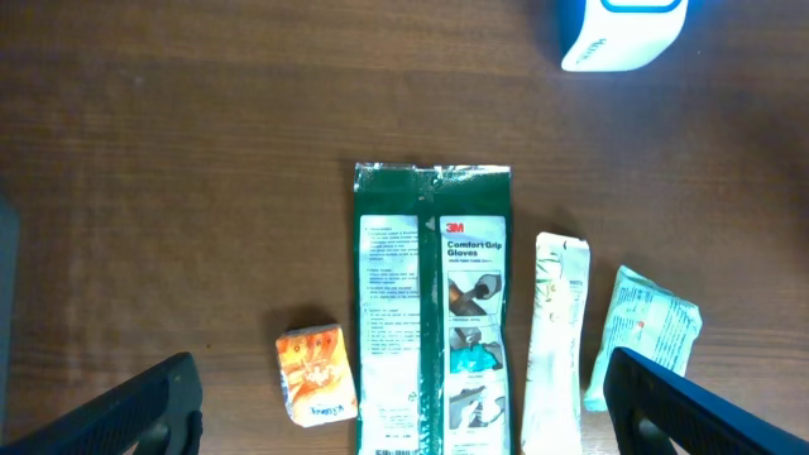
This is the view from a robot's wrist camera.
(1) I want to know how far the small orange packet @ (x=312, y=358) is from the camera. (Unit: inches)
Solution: 12.9 inches
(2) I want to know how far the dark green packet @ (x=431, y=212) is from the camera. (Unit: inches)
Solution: 14.4 inches
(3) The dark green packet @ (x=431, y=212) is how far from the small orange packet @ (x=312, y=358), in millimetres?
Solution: 157 millimetres
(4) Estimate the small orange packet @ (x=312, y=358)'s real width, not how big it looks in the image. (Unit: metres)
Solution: 0.055 metres
